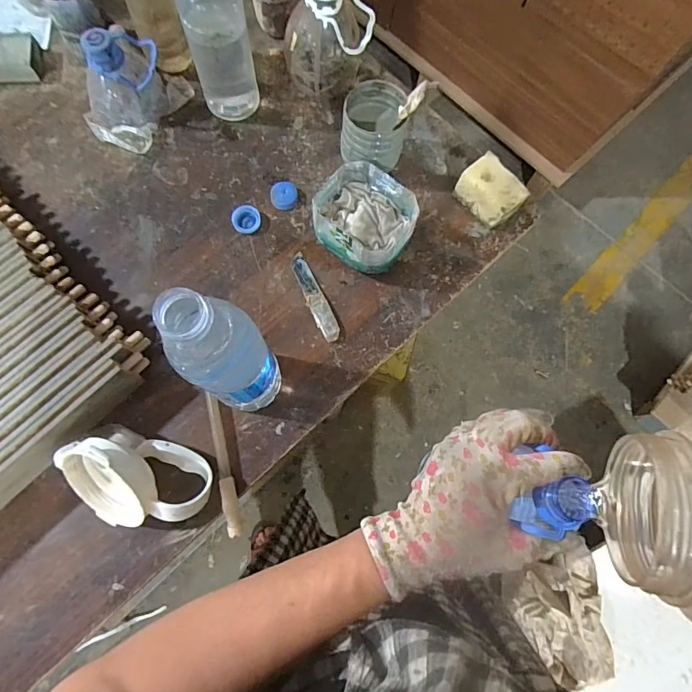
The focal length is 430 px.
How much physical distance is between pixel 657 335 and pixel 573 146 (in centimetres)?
60.7

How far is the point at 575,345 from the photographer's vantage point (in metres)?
1.31

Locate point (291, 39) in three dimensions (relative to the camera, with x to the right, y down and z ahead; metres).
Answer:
(-0.062, -0.349, 0.493)

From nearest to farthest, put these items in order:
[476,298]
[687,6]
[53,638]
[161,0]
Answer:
[53,638]
[161,0]
[687,6]
[476,298]

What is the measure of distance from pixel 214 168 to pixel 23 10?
0.33 m

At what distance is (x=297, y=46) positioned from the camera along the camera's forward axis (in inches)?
19.54

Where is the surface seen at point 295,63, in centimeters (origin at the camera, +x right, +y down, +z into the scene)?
(-6.0, -33.4, 51.1)

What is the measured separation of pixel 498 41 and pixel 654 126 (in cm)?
69.1

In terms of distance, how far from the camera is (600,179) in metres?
1.45

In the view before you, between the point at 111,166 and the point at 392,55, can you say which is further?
the point at 392,55

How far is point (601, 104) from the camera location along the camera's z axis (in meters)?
1.14

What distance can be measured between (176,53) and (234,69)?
0.503 ft

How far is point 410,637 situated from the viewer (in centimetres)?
26.2

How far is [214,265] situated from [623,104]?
3.883 feet

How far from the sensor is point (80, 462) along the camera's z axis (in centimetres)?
38.5

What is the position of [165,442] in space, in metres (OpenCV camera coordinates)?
(-0.172, 0.092, 0.411)

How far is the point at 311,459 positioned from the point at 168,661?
94.6 centimetres

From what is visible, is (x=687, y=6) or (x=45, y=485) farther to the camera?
(x=687, y=6)

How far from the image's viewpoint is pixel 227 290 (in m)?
0.47

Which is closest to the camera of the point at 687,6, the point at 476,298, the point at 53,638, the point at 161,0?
the point at 53,638

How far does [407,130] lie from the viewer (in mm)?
538

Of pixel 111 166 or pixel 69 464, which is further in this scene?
pixel 111 166

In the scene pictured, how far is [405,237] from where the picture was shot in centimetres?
44.0
